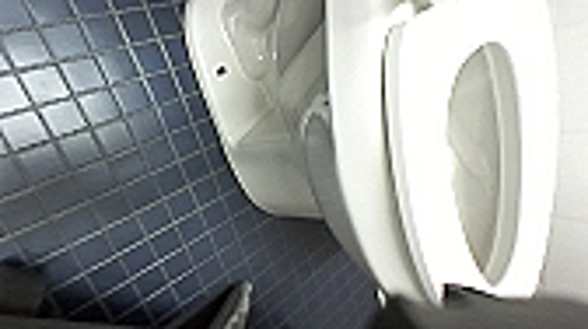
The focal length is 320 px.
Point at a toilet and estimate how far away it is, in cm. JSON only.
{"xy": [379, 99], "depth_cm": 25.3}
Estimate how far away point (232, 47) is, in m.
0.60
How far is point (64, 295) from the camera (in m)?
0.49
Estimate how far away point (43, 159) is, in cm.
46.5
